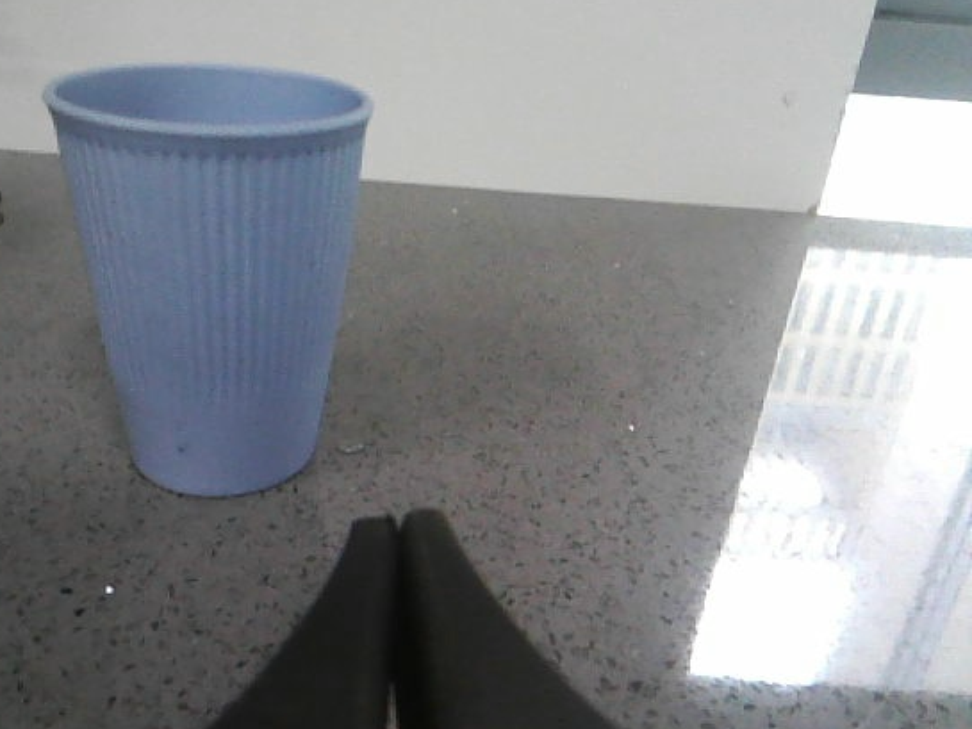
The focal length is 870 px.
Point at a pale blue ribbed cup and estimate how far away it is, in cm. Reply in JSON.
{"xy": [213, 173], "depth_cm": 19.9}
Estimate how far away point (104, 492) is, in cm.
25.1
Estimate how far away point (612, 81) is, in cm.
51.8
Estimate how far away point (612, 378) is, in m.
0.336
